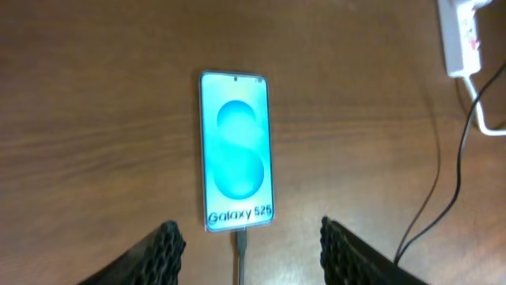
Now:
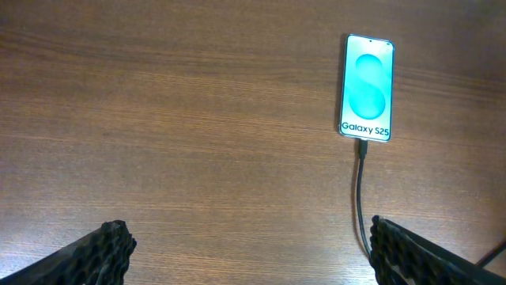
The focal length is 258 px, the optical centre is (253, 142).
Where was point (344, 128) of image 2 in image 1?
[212, 222]
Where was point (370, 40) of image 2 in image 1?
[235, 78]
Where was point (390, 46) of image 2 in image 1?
[262, 83]
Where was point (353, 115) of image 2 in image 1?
[223, 198]
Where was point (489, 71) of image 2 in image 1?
[370, 96]
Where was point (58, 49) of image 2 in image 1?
out of view
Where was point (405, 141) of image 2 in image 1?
[293, 208]
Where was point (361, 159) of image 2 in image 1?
[241, 256]
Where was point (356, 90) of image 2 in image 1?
[224, 160]
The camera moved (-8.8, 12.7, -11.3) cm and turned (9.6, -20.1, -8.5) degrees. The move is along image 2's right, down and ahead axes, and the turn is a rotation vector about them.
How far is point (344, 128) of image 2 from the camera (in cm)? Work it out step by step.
Match in image 1: (212, 222)
Lens distortion: small
Corrected for the turn = (212, 222) rotated by (-9.6, 20.1, 8.5) degrees = (288, 272)
Shift in y = 272 - 128 = 144 px
Pixels from centre = 272 - 142 = 130 px
Depth = (focal length * move down - pixels from centre * move ahead) / shift = (258 * 12.7 - 130 * (-11.3)) / 144 = (3276.6 - (-1469)) / 144 = 4745.6 / 144 = 33.0 cm
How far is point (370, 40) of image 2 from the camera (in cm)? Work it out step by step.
Match in image 1: (235, 78)
Lens distortion: small
Corrected for the turn = (235, 78) rotated by (-9.6, 20.1, 8.5) degrees = (333, 126)
Shift in y = 126 - 40 = 86 px
Pixels from centre = 126 - 142 = -16 px
Depth = (focal length * move down - pixels from centre * move ahead) / shift = (258 * 12.7 - (-16) * (-11.3)) / 86 = (3276.6 - 180.8) / 86 = 3095.8 / 86 = 36.0 cm
